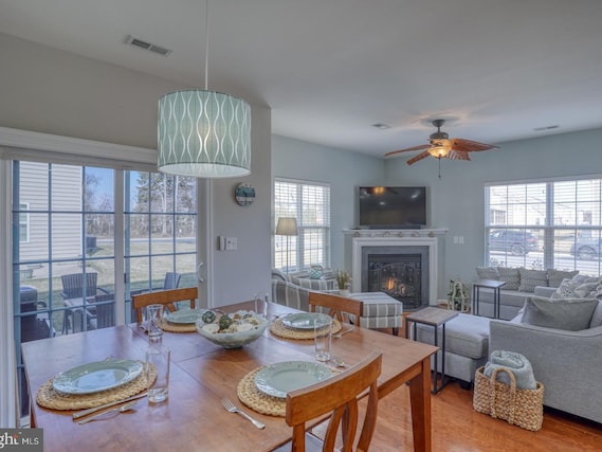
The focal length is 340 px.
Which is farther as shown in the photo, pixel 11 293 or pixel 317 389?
pixel 11 293

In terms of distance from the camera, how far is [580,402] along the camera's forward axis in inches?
87.9

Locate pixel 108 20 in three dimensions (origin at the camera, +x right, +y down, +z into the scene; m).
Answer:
(-1.15, -1.23, 2.04)

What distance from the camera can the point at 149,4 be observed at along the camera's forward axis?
189 centimetres

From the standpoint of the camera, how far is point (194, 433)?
96 cm

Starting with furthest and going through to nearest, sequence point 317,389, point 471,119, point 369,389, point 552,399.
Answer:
point 471,119, point 552,399, point 369,389, point 317,389

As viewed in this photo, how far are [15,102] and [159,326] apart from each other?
1.81m

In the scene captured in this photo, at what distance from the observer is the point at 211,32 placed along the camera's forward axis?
2165 millimetres

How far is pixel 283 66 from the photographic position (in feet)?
8.67

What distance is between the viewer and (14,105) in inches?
88.2

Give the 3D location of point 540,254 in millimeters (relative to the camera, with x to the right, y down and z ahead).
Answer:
(3589, 429, 4941)

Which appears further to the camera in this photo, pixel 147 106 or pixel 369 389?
pixel 147 106

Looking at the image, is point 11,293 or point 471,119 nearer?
point 11,293

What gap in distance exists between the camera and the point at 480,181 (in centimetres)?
544

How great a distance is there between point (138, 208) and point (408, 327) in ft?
8.56

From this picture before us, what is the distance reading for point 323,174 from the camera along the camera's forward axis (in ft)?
18.0

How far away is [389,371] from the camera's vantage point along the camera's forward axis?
4.40 ft

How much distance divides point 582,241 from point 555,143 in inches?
56.6

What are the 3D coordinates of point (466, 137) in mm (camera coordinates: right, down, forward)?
(2381, -1280, 4771)

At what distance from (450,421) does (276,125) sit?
3608 mm

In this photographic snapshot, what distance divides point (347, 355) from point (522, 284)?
4354 mm

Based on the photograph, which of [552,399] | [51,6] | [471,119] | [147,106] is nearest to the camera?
[51,6]

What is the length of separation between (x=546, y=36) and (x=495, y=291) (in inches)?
128
